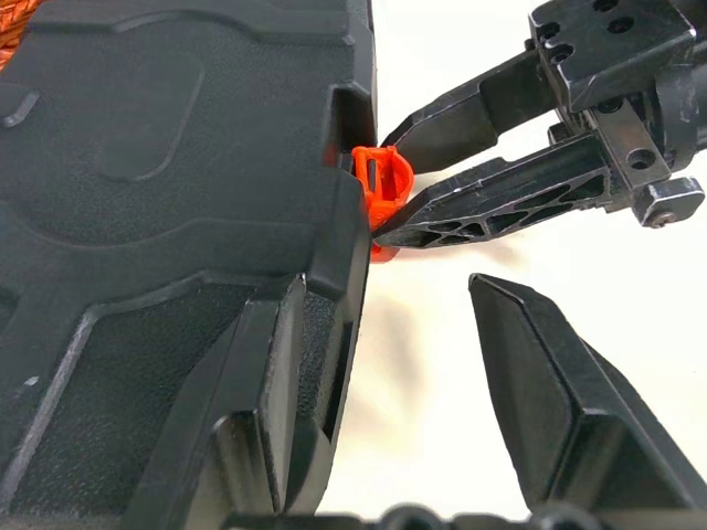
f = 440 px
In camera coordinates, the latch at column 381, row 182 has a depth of 14.9 centimeters.
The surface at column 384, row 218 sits 14.6 centimeters from the camera.
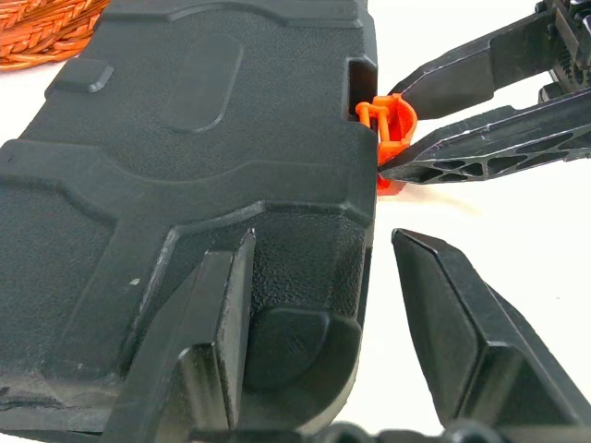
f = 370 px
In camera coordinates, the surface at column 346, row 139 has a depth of 12.7 centimeters.
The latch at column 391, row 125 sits 15.5 centimeters from the camera.
